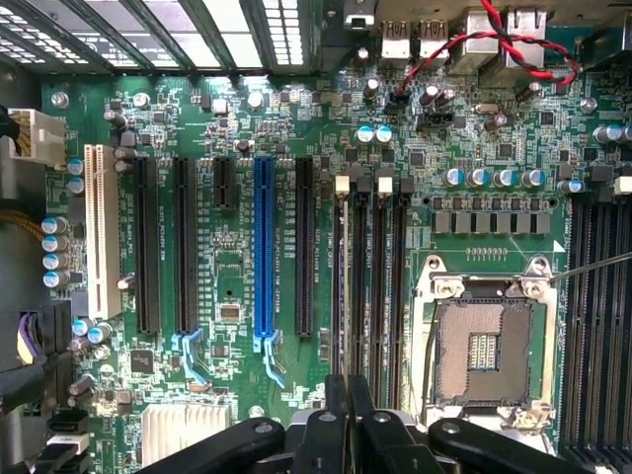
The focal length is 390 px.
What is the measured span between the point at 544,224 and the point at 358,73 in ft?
0.41

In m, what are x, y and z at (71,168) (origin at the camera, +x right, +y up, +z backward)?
(-0.124, 0.037, -0.196)

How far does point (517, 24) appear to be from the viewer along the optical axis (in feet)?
0.55

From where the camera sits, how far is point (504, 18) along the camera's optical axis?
17.0 centimetres

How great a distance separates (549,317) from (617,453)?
0.264 feet

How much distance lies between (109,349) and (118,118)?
12.2cm

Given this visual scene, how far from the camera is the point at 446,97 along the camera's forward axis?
7.45 inches

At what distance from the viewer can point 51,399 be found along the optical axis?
193mm

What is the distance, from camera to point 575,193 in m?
0.20

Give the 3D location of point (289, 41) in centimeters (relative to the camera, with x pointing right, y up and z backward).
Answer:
(-1.1, 8.4, -16.3)

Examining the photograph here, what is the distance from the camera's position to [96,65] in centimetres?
18.9

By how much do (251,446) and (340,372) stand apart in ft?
0.42

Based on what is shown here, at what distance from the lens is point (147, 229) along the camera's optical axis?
19.9 cm

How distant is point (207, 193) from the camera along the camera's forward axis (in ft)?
0.67

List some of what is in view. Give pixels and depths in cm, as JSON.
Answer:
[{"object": "CPU socket", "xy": [484, 351], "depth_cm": 20.8}]
